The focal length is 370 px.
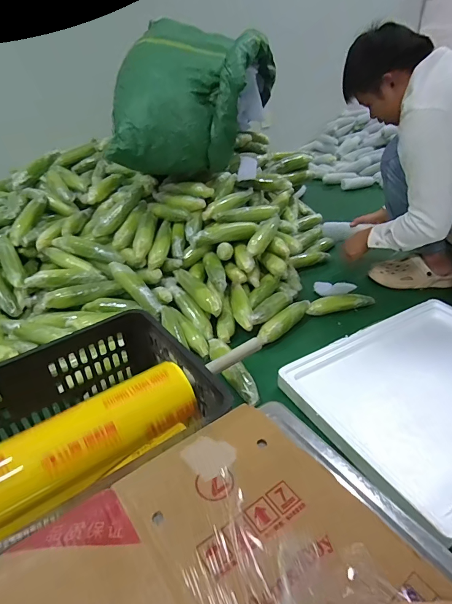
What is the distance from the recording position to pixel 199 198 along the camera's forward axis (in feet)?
4.03

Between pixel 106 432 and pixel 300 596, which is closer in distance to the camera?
pixel 300 596

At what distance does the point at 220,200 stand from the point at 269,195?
0.31 metres

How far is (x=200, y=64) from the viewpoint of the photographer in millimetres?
1079

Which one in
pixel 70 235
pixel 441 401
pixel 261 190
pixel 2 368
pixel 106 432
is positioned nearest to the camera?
pixel 106 432

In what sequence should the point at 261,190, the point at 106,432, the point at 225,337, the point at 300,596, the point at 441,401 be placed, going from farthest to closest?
the point at 261,190, the point at 225,337, the point at 441,401, the point at 106,432, the point at 300,596

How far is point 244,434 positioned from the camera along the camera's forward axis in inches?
18.25

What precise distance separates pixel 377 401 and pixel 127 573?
0.65 m

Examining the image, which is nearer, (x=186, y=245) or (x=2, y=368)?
(x=2, y=368)

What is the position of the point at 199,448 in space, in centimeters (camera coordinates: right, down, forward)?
(-3.1, 17.6, 44.7)

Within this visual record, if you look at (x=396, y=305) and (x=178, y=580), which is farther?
(x=396, y=305)

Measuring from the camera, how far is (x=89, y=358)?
2.365 feet

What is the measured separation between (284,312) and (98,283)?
1.870 ft

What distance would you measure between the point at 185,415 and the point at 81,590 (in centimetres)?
25.3

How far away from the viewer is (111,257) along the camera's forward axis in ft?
3.79

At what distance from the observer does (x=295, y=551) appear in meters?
0.35

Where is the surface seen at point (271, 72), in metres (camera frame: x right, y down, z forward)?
(0.169, -0.847, 1.371)

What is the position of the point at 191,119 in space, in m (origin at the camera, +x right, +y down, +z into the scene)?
(-0.104, -0.555, 1.128)

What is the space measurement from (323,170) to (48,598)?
2.22 metres

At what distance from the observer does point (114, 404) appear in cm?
51.5

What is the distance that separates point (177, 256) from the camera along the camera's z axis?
119.9cm

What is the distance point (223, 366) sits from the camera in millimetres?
658

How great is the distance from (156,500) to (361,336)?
2.359 ft
